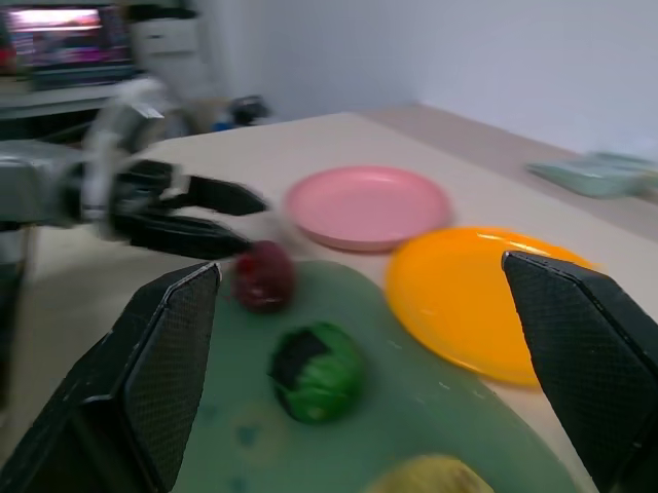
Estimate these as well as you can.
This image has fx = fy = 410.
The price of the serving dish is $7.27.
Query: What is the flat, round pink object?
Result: It is a pink plate.
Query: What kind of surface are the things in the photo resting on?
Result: A light-coloured tabletop
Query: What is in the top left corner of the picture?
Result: It is a lit screen, which looks like a laptop or monitor.
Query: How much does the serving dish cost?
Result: The serving dish costs $7.27.
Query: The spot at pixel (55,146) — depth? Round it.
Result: 30 centimetres
